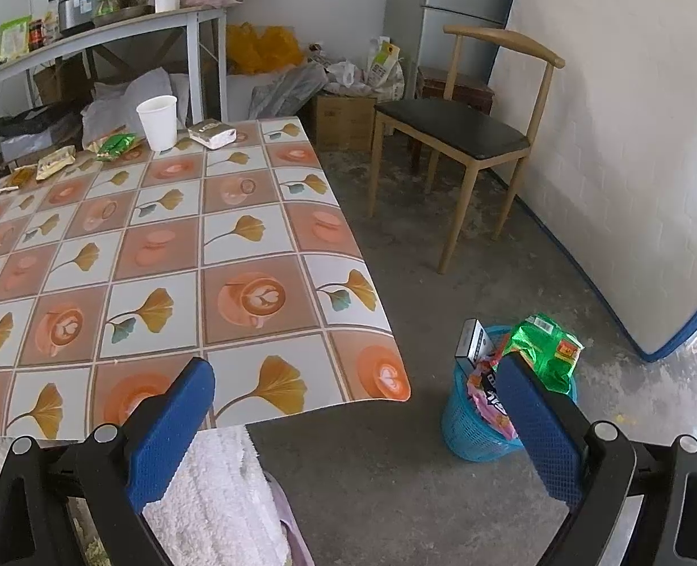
Taking depth into account, the blue trash basket near (x=476, y=422) and the point at (x=566, y=273) are 886 millimeters apart.
The estimated depth of the blue trash basket near (x=476, y=422) from the camera is 507 millimeters.
Along the camera's viewing axis, the cup near (x=158, y=122) is 474 millimeters out.
Of the point at (x=566, y=273) and the point at (x=54, y=311), the one farther from the camera is the point at (x=566, y=273).
In the real scene, the cup near (x=158, y=122) and the point at (x=54, y=311) are separated by 368 millimeters, point to point.
The camera is separated from the point at (x=237, y=323) by 278 millimeters.
The point at (x=568, y=358) lies at a distance from the point at (x=107, y=111) of about 1786 millimeters.
The image puts the point at (x=568, y=358) at a depth of 550 millimeters.
